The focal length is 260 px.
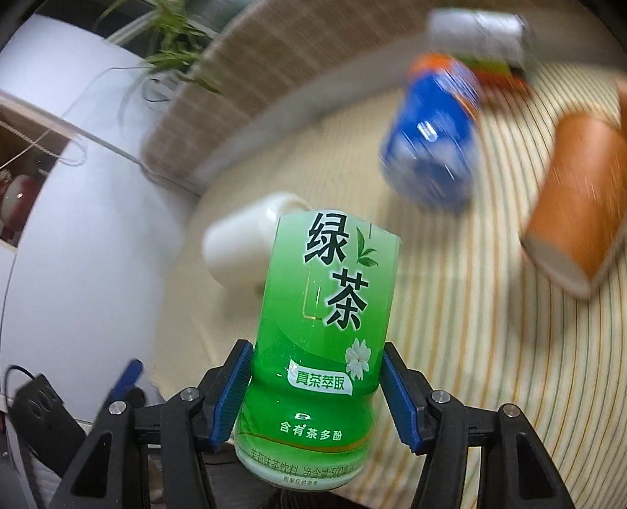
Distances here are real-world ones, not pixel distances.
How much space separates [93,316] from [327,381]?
0.566 m

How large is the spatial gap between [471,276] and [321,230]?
0.106 meters

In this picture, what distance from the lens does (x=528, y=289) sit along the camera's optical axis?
110mm

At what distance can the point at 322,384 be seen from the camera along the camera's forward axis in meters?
0.080

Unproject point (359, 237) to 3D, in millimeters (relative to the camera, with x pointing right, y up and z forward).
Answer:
(17, 6, 93)

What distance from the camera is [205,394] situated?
68mm

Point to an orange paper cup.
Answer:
[578,212]

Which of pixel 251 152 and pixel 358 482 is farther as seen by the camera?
pixel 251 152

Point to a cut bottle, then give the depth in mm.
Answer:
(327, 342), 84 mm

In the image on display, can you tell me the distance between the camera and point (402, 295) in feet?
0.541

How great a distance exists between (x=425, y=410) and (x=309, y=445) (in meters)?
0.041

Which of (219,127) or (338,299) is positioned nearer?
(338,299)

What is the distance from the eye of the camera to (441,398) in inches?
2.58

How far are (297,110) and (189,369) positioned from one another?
405 millimetres

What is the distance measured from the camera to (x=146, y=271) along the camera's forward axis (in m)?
0.501

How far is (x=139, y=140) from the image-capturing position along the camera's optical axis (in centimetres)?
48.8

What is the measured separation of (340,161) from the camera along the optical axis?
26.8 centimetres

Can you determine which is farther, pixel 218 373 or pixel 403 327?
pixel 403 327

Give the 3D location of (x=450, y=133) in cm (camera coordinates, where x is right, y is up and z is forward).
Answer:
(7.9, 7.2, 12.3)

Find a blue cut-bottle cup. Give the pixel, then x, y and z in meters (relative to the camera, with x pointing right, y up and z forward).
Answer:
(433, 145), at (0.066, 0.062, 0.123)
